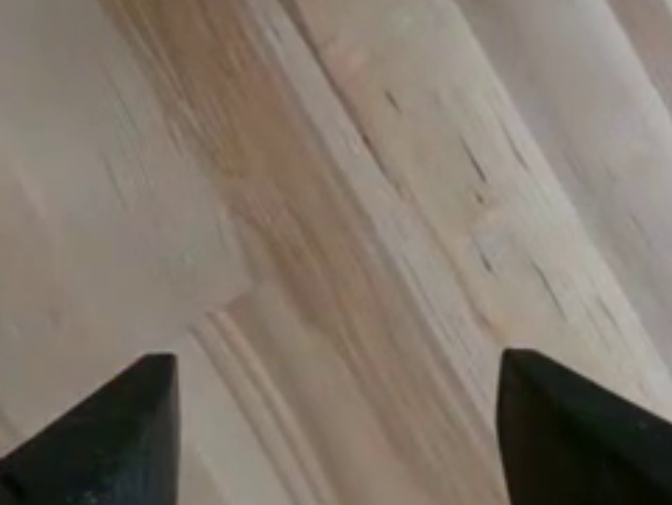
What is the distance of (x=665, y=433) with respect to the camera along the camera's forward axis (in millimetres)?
86

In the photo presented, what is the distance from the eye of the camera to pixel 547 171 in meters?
0.28

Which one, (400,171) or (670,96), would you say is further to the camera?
(670,96)

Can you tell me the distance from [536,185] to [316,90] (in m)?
0.07

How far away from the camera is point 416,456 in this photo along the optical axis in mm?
268

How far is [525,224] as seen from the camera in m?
0.28

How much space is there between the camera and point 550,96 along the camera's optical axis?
0.917 feet

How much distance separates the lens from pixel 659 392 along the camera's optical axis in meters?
0.29

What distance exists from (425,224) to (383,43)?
0.05 metres

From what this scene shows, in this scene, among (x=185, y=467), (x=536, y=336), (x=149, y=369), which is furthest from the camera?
(x=536, y=336)

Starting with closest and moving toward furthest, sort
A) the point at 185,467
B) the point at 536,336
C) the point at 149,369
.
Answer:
1. the point at 149,369
2. the point at 185,467
3. the point at 536,336

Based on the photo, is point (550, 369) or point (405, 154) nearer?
point (550, 369)

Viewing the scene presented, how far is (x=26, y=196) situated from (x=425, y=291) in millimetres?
116

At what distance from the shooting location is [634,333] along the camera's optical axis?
0.943 feet

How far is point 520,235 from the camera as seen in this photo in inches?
10.89

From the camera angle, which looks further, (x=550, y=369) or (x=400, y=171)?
(x=400, y=171)

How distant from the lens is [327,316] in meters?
0.26

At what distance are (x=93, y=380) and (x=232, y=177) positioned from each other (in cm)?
6.7

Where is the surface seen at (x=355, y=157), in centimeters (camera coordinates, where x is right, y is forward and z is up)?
(0.5, 26.2, 2.7)

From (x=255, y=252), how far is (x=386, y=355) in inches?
1.92

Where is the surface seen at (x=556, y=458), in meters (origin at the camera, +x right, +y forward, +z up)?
(0.021, 0.091, -0.020)

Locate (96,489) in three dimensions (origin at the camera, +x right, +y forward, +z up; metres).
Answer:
(-0.019, 0.069, -0.018)

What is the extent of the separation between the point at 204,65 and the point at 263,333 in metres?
0.08
